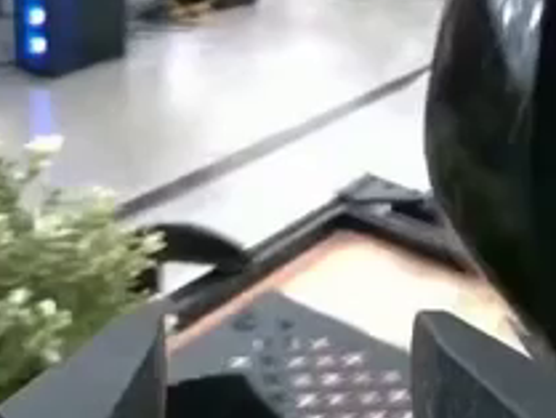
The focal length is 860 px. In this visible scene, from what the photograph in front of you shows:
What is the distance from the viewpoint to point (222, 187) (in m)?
2.676

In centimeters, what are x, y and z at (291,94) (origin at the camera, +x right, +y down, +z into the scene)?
(4.8, -46.2, 349.9)

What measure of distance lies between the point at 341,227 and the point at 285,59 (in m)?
3.218

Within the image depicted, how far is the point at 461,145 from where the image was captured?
0.447 ft

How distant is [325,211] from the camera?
0.750 meters

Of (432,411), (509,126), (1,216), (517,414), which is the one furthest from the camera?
(1,216)

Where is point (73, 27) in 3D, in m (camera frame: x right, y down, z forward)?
(-0.844, -0.742, 3.488)

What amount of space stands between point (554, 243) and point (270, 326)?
0.221 metres

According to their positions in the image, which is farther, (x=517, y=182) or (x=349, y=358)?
(x=349, y=358)

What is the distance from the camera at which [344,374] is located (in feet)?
1.073

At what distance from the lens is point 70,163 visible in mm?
2788

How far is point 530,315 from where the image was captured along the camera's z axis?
5.71 inches

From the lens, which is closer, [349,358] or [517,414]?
[517,414]

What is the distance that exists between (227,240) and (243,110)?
8.830ft

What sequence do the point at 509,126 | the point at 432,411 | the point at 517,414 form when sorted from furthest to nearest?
the point at 509,126
the point at 432,411
the point at 517,414

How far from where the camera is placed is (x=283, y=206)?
258.8 centimetres

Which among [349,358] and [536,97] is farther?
[349,358]

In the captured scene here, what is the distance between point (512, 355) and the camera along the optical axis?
93mm

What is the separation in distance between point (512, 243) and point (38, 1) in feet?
11.347

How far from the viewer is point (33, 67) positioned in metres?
3.508

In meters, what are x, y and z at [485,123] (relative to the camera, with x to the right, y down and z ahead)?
(0.031, -0.013, 0.133)

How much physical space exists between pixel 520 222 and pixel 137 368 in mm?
73

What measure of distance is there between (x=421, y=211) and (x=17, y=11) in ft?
9.903
